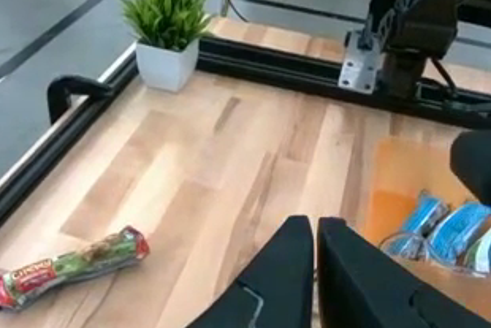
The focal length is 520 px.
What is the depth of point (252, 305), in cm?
6.7
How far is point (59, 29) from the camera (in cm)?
245.2
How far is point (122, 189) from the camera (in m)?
0.55
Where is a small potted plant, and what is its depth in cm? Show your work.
Pixel: (165, 16)
Edges: (137, 36), (209, 23)
Apparent size = sqrt((209 - 137)^2 + (36 - 23)^2) = 73 px
Physical size: about 9.3 cm
Distance = focal length * physical size / apparent size = 520 * 9.3 / 73 = 66.2 cm
